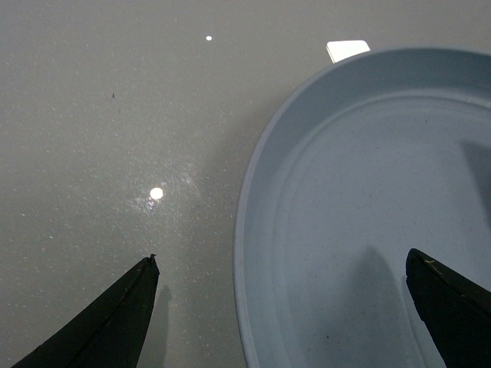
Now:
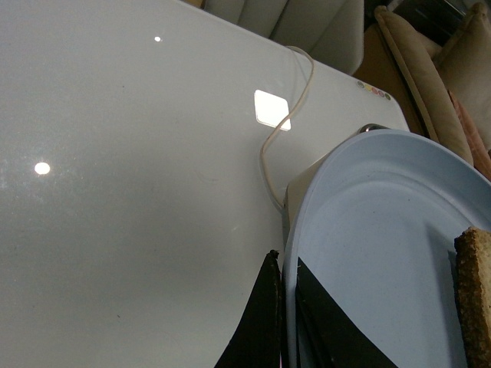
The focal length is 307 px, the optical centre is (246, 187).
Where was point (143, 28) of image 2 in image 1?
out of view
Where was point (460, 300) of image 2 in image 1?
moved
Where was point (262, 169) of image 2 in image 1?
out of view
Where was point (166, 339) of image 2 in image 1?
out of view
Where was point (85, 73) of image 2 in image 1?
out of view
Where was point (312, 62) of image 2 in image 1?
out of view
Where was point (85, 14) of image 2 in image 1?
out of view
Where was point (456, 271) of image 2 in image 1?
moved
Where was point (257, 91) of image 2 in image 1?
out of view
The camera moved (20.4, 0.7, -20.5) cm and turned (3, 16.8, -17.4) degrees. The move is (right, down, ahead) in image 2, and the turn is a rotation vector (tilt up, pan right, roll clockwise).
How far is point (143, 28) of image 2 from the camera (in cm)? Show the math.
Same point in image 1: out of view, so can't triangulate
Depth by eye ≈ 52.9 cm
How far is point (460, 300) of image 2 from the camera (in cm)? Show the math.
Same point in image 1: it moved, so can't triangulate
Depth by eye ≈ 14.8 cm
